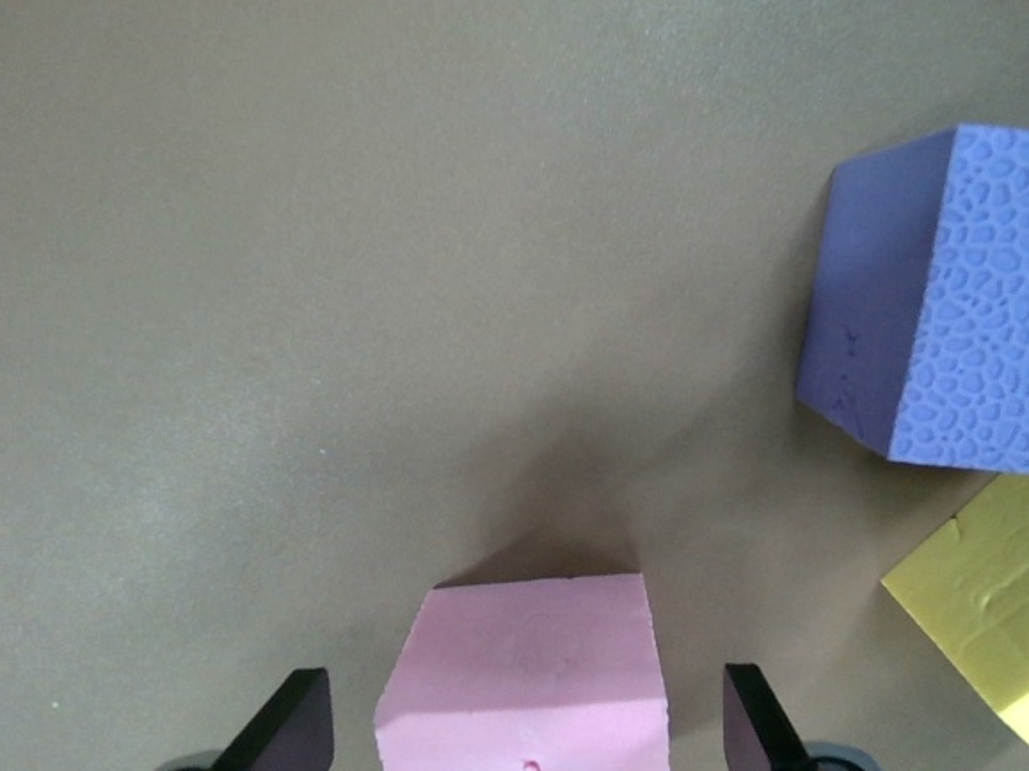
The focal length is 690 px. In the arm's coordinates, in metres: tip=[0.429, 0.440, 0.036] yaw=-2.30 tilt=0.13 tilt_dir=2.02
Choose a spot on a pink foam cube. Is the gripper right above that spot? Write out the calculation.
Pink foam cube: at (528, 722)
Where the gripper would land: (527, 679)
Offset right in the picture ≈ 0.002 m
Offset up in the picture ≈ 0.005 m (as if seen from straight overhead; perspective puts the point's pixel below the landing spot)
Picture right, in the arm's axes = (cos(yaw), sin(yaw)) = (cos(-2.30), sin(-2.30)) = (-0.666, -0.746)
Picture up, in the arm's axes = (-sin(yaw), cos(yaw)) = (0.746, -0.666)
Move = offset right * picture right + offset up * picture up = 0.002 * (-0.666, -0.746) + 0.005 * (0.746, -0.666) = (0.002, -0.005) m
New position = tip + move = (0.429, 0.440) + (0.002, -0.005) = (0.431, 0.435) m
Length of the move = sqrt(0.002^2 + (-0.005)^2) = 0.005 m
Lined up (within 0.02 m)? 0.005 < 0.02, so yes
